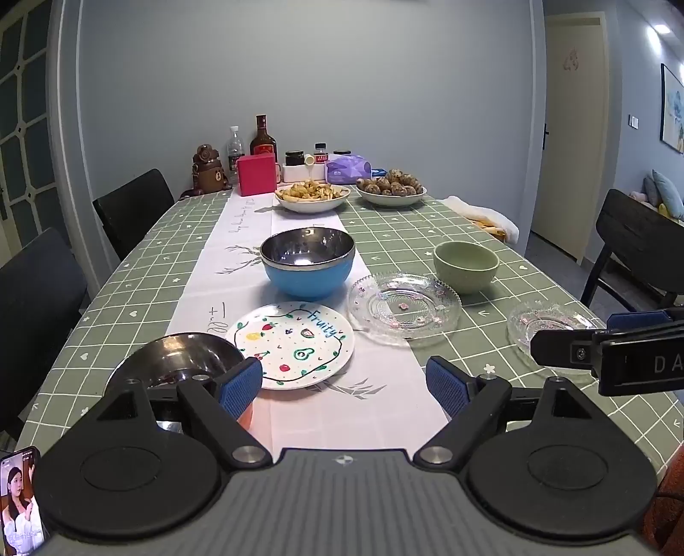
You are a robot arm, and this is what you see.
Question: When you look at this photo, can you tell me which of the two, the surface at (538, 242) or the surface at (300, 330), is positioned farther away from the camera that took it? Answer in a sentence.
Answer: The surface at (538, 242) is the more distant one.

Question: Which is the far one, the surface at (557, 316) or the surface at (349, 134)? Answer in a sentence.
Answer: The surface at (349, 134) is deeper.

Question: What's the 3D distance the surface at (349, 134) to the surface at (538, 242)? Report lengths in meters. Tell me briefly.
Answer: Close to 2.168 meters.

